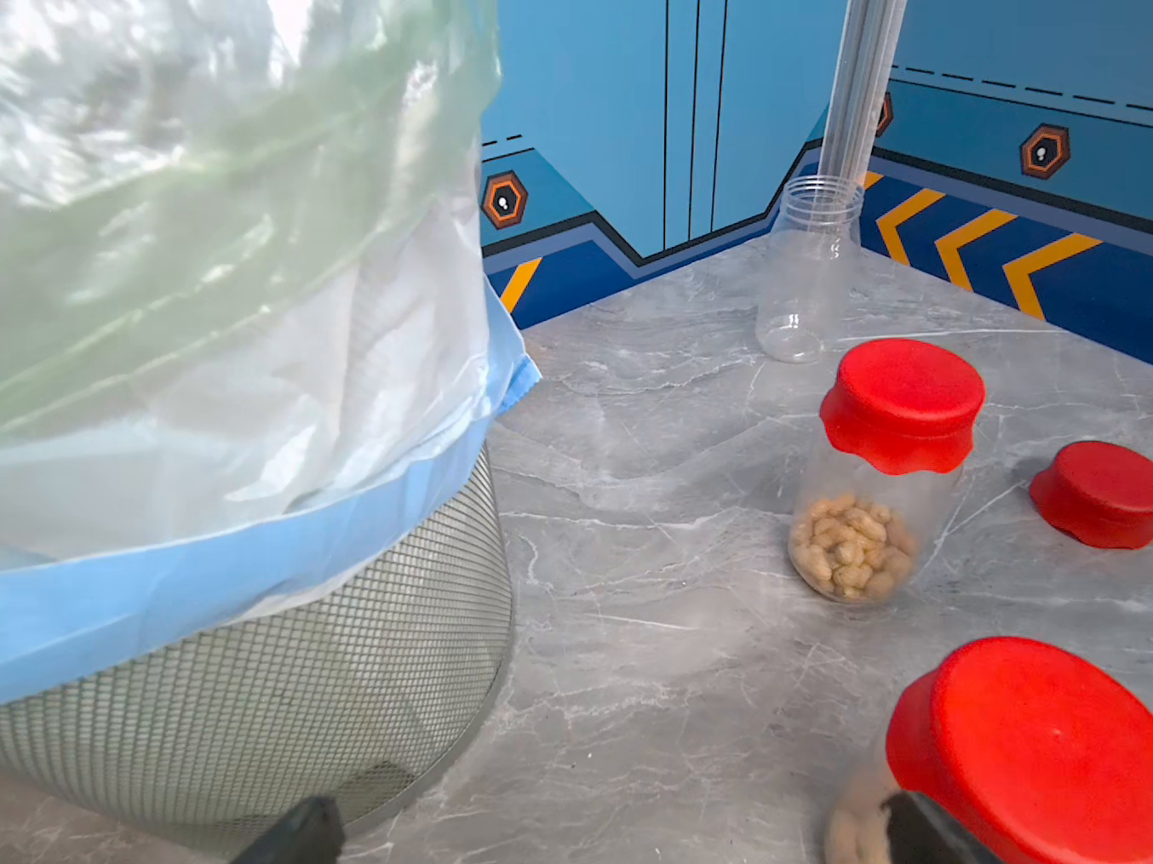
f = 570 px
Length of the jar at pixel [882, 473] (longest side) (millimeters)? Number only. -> 141
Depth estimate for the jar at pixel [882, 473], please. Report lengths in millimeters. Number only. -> 276
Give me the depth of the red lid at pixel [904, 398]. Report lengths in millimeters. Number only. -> 262
